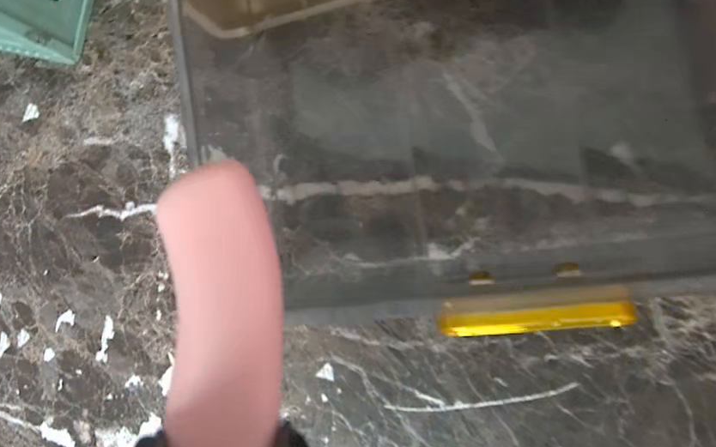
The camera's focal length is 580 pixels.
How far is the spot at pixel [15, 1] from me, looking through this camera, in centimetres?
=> Roughly 21.5 cm from the viewpoint.
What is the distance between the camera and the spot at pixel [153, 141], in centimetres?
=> It's about 25.9 cm away.
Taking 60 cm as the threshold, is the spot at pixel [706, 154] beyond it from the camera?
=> no
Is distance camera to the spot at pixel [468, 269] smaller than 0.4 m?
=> yes
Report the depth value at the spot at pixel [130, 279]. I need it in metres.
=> That's 0.262 m.
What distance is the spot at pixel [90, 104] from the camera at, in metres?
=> 0.265 m or so.
